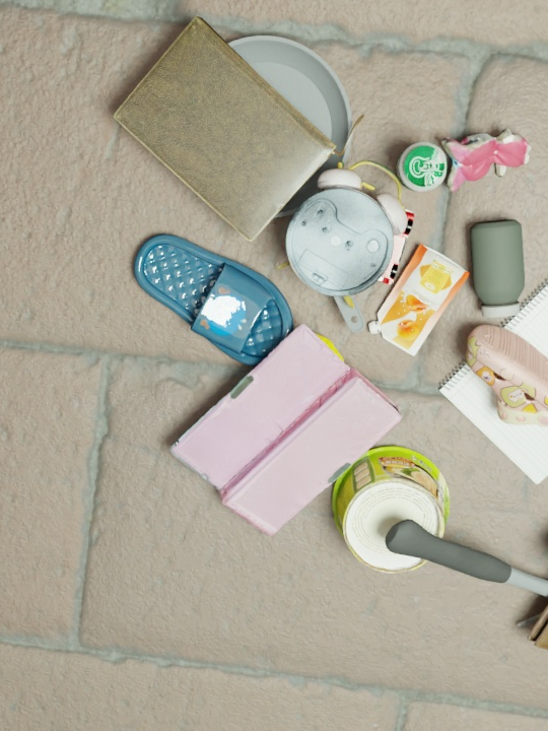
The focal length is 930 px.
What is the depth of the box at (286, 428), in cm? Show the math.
Opposite edges: (224, 504), (362, 374)
Physical span ≈ 22.6 cm
Span in pixels = sqrt((362 - 224)^2 + (504 - 374)^2) = 190 px
Distance = focal length * physical span / span in pixels = 930 * 22.6 / 190 = 110.6 cm
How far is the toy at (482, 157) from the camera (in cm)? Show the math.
Opposite edges: (451, 163), (529, 150)
Physical span ≈ 9.1 cm
Span in pixels = sqrt((529 - 451)^2 + (163 - 150)^2) = 79 px
Distance = focal length * physical span / span in pixels = 930 * 9.1 / 79 = 107.1 cm
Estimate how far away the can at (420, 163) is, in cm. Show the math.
Opposite edges: (396, 166), (449, 166)
Physical span ≈ 5.9 cm
Span in pixels = 449 - 396 = 53 px
Distance = focal length * physical span / span in pixels = 930 * 5.9 / 53 = 103.5 cm
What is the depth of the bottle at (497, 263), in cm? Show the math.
Opposite edges: (495, 220), (500, 318)
Physical span ≈ 11.4 cm
Span in pixels = sqrt((500 - 495)^2 + (318 - 220)^2) = 98 px
Distance = focal length * physical span / span in pixels = 930 * 11.4 / 98 = 108.2 cm
